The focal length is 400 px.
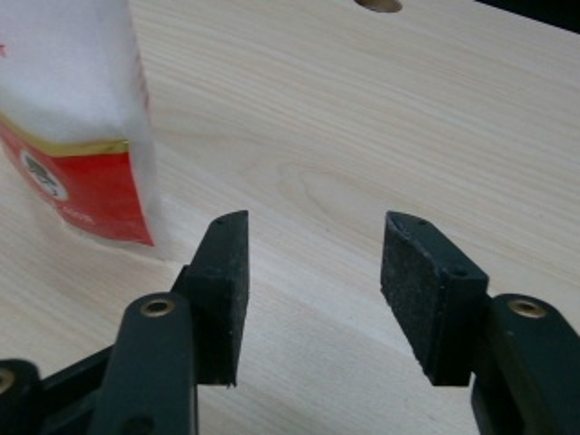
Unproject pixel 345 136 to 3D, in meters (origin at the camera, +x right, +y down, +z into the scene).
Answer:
(0.033, -0.049, 0.239)

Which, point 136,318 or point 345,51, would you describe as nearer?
point 136,318

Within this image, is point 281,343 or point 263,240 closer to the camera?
point 281,343

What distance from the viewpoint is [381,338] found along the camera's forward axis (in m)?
0.161

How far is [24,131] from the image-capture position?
120 millimetres

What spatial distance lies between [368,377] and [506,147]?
0.612 ft

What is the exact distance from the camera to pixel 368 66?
0.296 m

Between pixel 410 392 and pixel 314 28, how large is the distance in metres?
0.282

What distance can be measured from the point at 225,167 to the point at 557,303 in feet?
0.570

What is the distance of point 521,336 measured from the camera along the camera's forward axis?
61mm

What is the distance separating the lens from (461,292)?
72 mm

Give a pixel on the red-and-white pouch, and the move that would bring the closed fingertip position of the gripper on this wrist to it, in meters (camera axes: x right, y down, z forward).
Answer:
(69, 116), offset (-0.070, -0.035, -0.001)

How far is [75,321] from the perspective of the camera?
14.6cm

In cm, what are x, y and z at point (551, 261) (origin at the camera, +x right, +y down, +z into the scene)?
(13.3, 2.3, 20.1)

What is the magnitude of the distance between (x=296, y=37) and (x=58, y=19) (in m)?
0.244

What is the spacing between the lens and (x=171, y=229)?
179 mm

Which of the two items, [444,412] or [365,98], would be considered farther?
[365,98]

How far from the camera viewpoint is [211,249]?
8.1 centimetres
